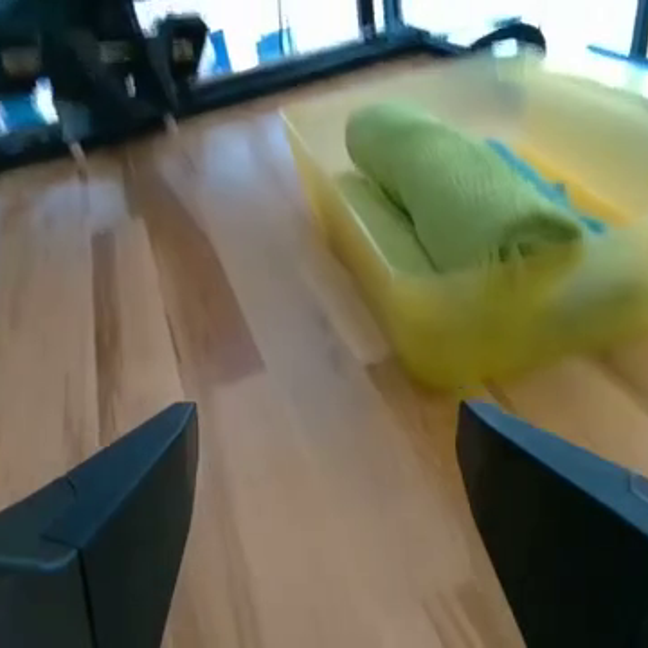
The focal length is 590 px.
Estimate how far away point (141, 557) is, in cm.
7.4
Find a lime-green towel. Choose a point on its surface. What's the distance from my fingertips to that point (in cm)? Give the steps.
Where the fingertips would meet: pixel (332, 426), depth ≈ 10.9 cm
Lime-green towel: pixel (486, 222), depth ≈ 23.5 cm
Forward = object depth - fingertip depth = 23.5 - 10.9 = 12.6 cm
Right of the fingertips ≈ 7.4 cm
Down from the fingertips ≈ -6.0 cm
Distance = sqrt(forward^2 + right^2 + down^2) = sqrt(12.6^2 + 7.4^2 + (-6.0)^2) = 15.8 cm
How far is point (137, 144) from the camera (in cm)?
62.6
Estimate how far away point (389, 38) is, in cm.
69.7
